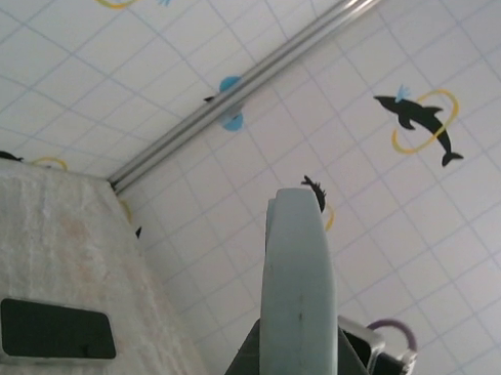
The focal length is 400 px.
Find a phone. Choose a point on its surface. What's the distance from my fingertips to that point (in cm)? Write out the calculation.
Where the fingertips would meet: pixel (295, 338), depth ≈ 9.6 cm
Phone: pixel (32, 331), depth ≈ 43.6 cm
Ahead = object depth - fingertip depth = 43.6 - 9.6 = 34.0 cm
Right of the fingertips ≈ -28.4 cm
Down from the fingertips ≈ 11.2 cm
Distance = √(ahead² + right² + down²) = √(34.0² + (-28.4)² + 11.2²) = 45.7 cm
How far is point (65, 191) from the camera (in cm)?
65.1
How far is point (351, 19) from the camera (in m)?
0.754
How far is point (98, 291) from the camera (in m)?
0.583
